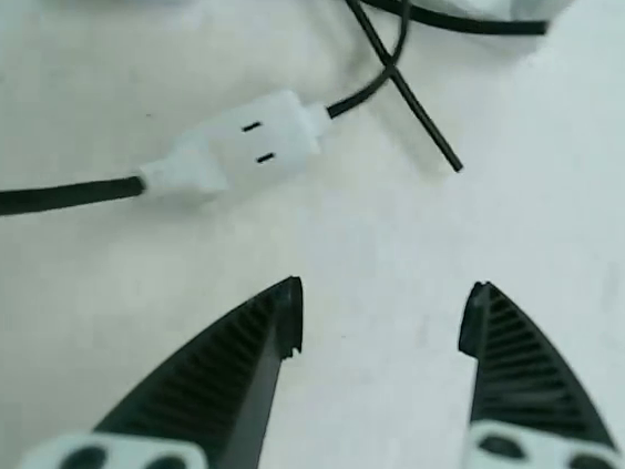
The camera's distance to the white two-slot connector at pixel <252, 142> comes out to 182 millimetres.
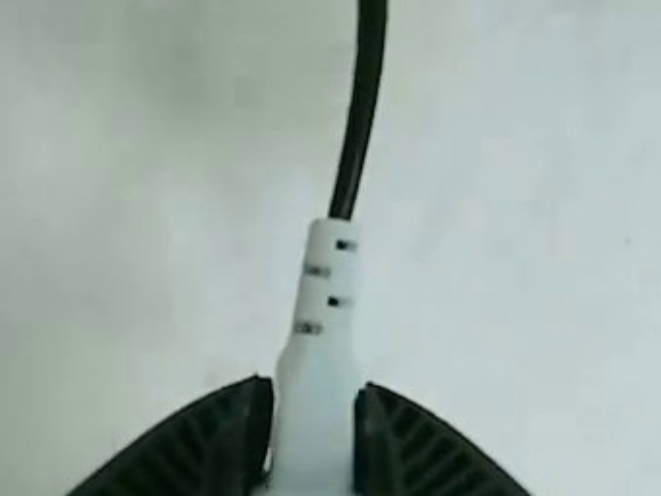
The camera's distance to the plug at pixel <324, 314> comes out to 121 millimetres.
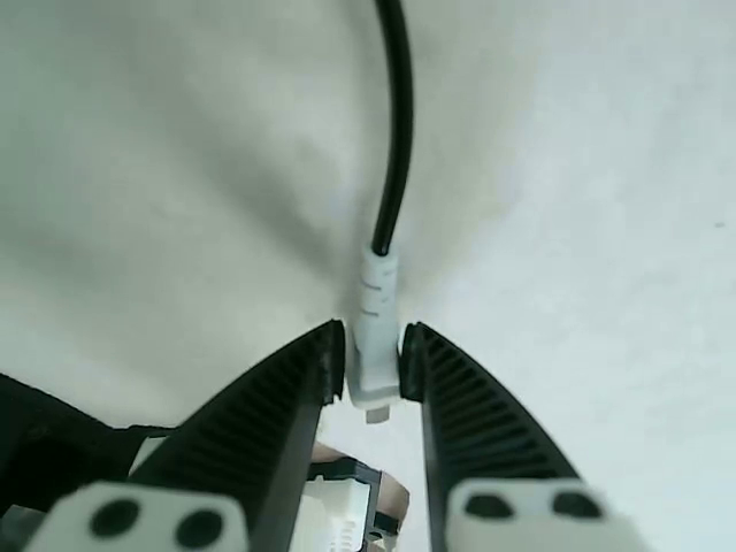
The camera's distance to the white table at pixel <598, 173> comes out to 93 millimetres.
